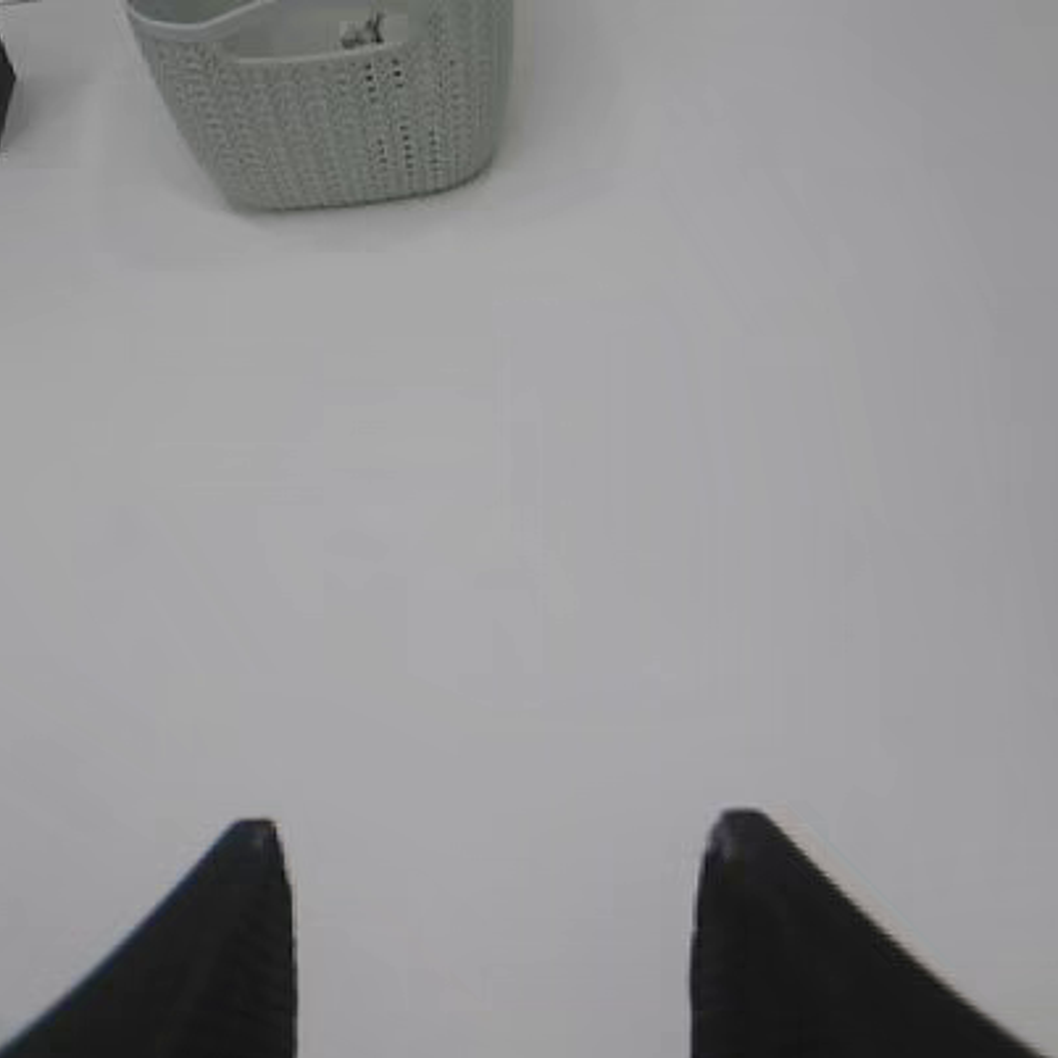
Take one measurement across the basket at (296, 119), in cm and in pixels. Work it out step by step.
Physical size ≈ 13.3 cm
Opposite edges: (169, 105), (503, 105)
Size in pixels = 503 - 169 = 334 px
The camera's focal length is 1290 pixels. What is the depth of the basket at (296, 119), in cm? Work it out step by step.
Distance from the camera = focal length * physical size / size in pixels = 1290 * 13.3 / 334 = 51.4 cm
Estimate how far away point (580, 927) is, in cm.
34.8
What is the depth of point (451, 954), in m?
0.35
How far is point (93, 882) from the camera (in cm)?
37.0
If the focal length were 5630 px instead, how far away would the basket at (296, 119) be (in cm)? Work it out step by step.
Distance from the camera = focal length * physical size / size in pixels = 5630 * 13.3 / 334 = 224.2 cm
